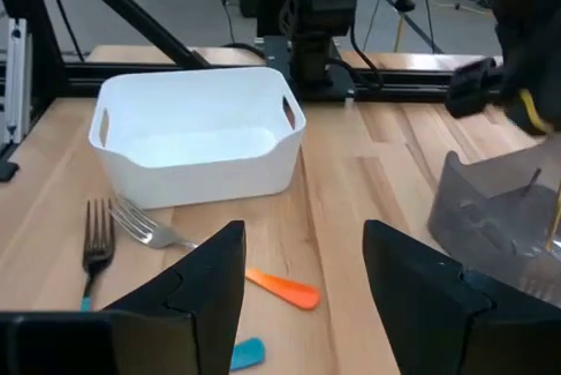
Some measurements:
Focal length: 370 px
### In tool terms, how much left/right and up/down until the tool tip points at the orange fork handle @ 278,286 (centimeters)? No need to be exact. Reply in plain English.
1cm to the left and 14cm down in the end effector's frame.

